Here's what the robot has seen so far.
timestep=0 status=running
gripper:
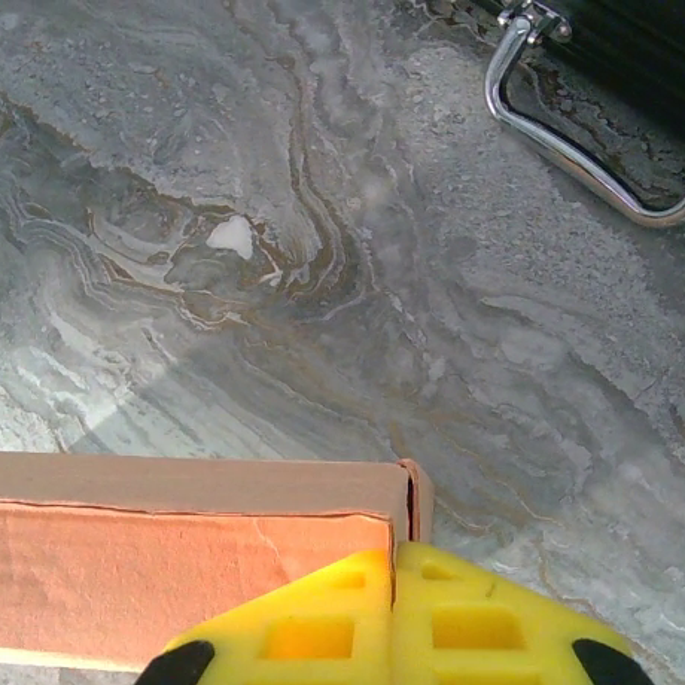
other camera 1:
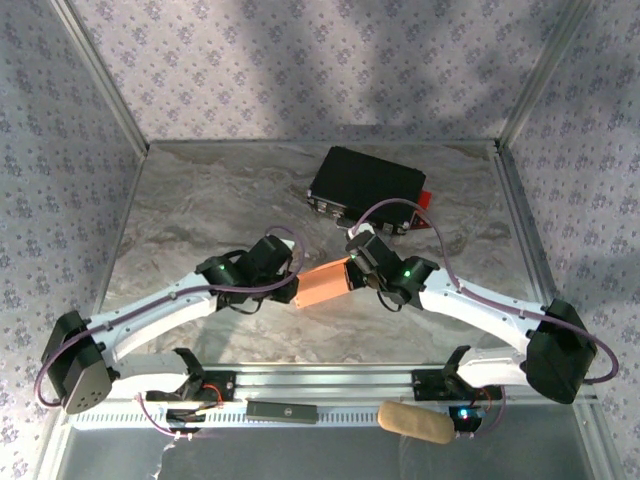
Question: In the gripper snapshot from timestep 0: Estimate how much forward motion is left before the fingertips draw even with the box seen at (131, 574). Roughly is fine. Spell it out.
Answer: One centimetre

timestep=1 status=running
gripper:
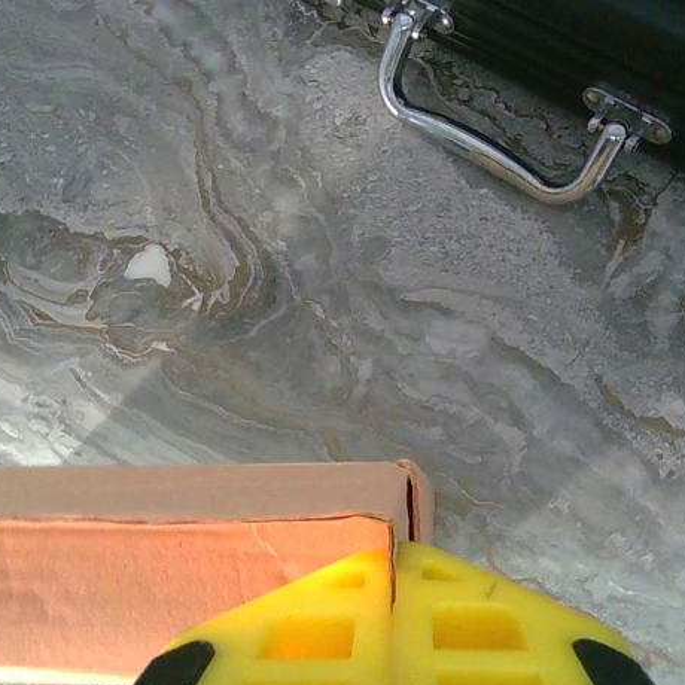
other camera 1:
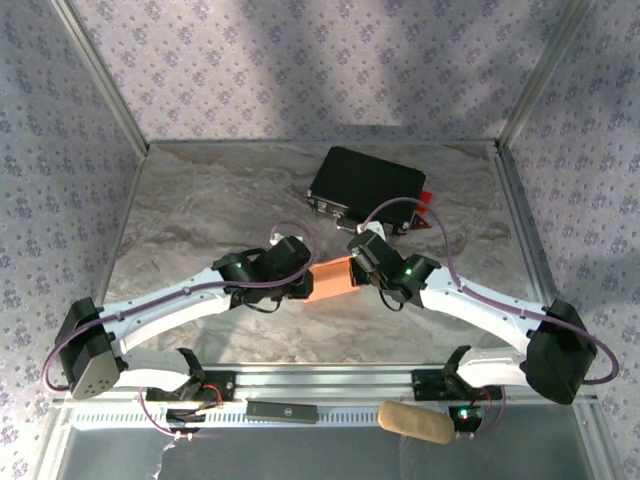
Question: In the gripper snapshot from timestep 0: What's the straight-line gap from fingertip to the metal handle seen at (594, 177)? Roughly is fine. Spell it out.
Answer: Nineteen centimetres

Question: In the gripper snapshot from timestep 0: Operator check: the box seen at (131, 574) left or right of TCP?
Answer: Left

